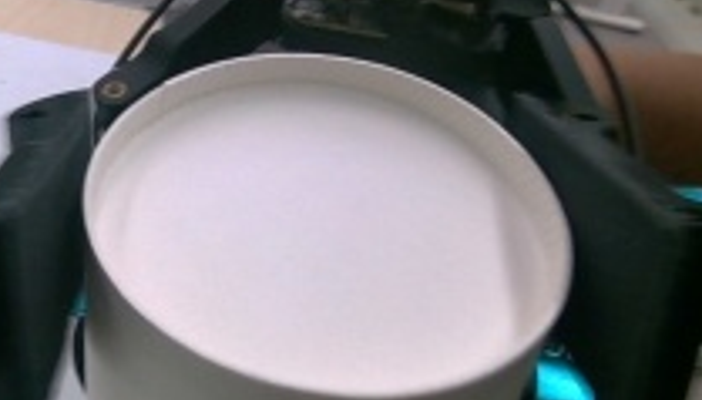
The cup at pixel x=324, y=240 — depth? It's roughly 85 millimetres from the lens.
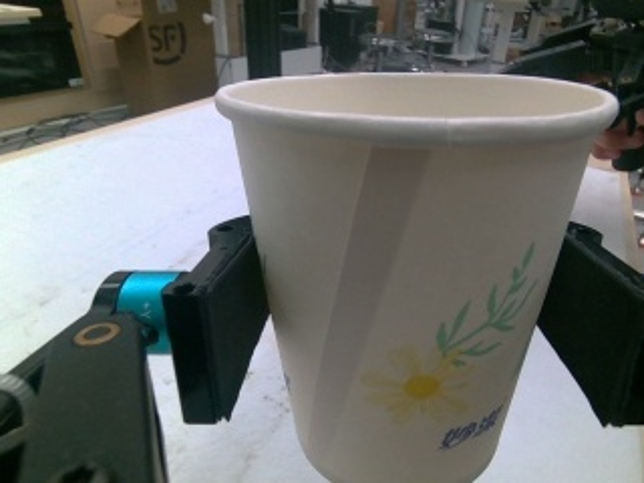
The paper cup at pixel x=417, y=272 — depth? It's roughly 66 millimetres from the lens.
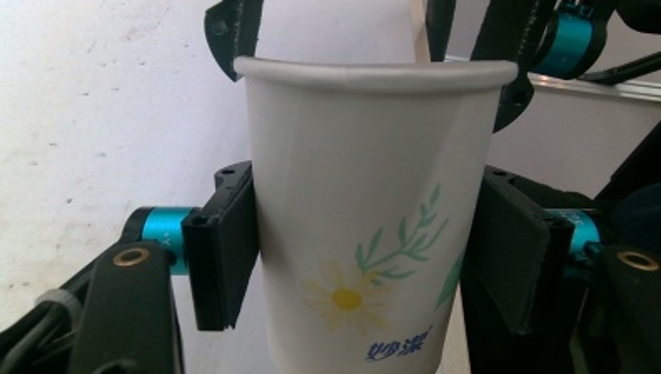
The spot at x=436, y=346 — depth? It's roughly 96 millimetres from the lens.
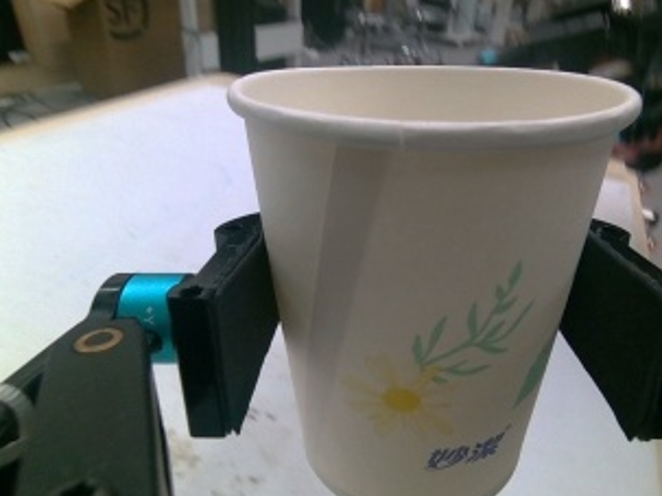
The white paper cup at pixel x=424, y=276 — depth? It's roughly 68 millimetres from the lens.
